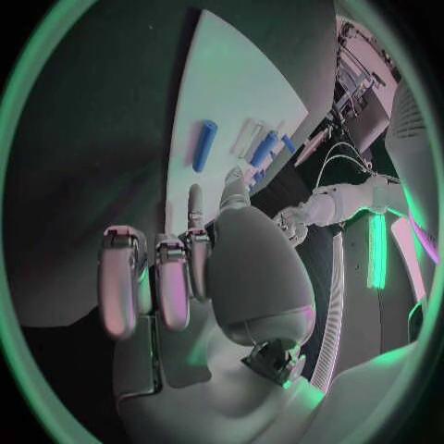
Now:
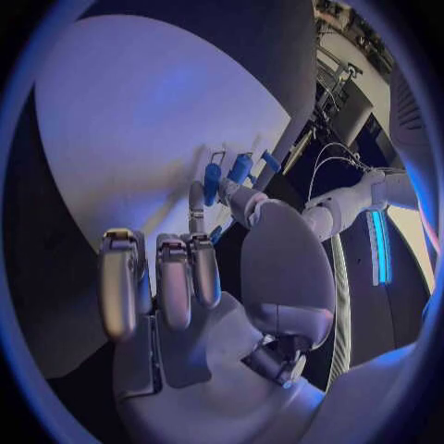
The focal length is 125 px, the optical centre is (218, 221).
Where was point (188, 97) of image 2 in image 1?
[251, 86]
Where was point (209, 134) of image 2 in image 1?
[255, 111]
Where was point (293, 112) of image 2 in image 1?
[311, 107]
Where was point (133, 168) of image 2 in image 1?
[214, 117]
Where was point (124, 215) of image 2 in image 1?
[196, 147]
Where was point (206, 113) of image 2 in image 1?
[257, 98]
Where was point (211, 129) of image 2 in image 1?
[256, 108]
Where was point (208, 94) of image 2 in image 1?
[261, 87]
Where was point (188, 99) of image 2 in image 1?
[251, 87]
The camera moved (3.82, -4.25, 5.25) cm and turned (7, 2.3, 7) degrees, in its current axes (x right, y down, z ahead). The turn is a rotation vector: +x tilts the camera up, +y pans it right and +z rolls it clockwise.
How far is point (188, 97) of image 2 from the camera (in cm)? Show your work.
Match in image 1: (251, 86)
Lens distortion: too large to triangulate
Depth by eye ~ 6.6 cm
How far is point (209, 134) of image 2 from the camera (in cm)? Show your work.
Match in image 1: (255, 111)
Lens distortion: too large to triangulate
Depth by eye ~ 10.4 cm
